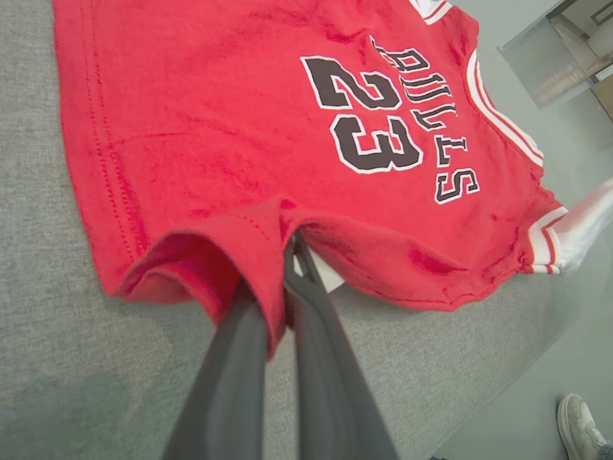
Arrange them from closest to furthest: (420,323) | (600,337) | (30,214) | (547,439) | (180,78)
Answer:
(30,214), (180,78), (420,323), (547,439), (600,337)

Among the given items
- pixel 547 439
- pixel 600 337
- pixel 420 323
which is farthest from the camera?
pixel 600 337

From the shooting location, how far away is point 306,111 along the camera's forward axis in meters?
0.190

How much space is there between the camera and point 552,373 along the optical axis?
0.902 meters

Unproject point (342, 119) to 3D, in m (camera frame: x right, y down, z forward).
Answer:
(0.023, -0.072, 0.205)

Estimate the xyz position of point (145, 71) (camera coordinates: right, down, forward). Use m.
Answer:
(-0.078, -0.077, 0.142)

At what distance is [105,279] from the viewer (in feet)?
0.347

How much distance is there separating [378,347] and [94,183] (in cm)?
15.6

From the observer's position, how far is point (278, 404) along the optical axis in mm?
136

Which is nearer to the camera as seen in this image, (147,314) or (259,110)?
(147,314)

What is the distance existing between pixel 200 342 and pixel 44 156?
93mm

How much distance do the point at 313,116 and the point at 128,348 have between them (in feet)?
0.516

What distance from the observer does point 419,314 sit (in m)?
0.193

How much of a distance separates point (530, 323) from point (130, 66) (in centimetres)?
33.5

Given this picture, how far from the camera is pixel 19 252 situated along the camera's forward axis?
0.308 feet

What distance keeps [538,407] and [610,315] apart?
0.793m

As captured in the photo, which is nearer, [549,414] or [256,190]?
[256,190]

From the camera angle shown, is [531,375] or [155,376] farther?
[531,375]

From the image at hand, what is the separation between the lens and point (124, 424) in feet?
0.333

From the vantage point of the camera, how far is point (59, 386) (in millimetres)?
93

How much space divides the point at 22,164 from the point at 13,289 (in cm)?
4.5

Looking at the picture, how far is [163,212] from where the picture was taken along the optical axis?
12.7 cm

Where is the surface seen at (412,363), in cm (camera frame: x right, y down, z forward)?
(5.8, 7.4, 18.2)
